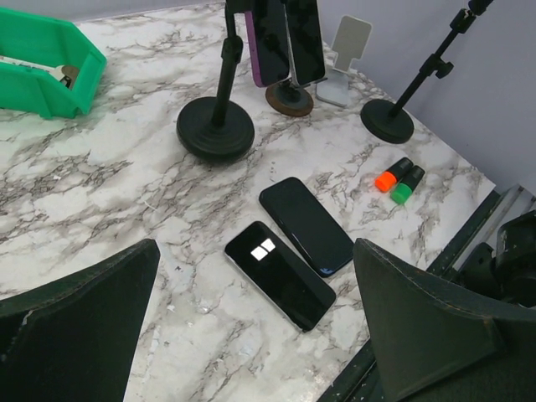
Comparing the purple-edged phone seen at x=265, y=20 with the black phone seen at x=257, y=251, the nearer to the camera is the purple-edged phone.
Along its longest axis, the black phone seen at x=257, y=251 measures 6 in.
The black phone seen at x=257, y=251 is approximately 3 in in width.
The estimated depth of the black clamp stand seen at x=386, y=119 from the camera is 25 in.
